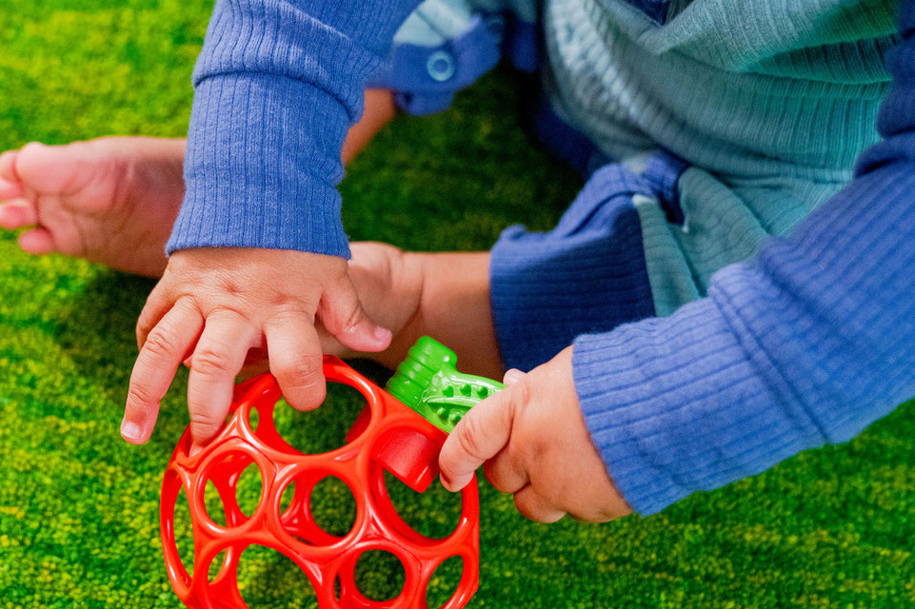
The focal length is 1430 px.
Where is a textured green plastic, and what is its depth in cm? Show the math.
Location: (438, 383)
Endpoints: (398, 365), (478, 402)
Apparent span = √((478 - 398)² + (402 - 365)²) = 88 px
True span ≈ 2.8 cm
Depth = focal length × true span / apparent span = 1430 × 2.8 / 88 = 45.5 cm
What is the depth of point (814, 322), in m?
0.402
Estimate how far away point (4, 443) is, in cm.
51.8
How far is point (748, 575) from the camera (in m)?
0.510
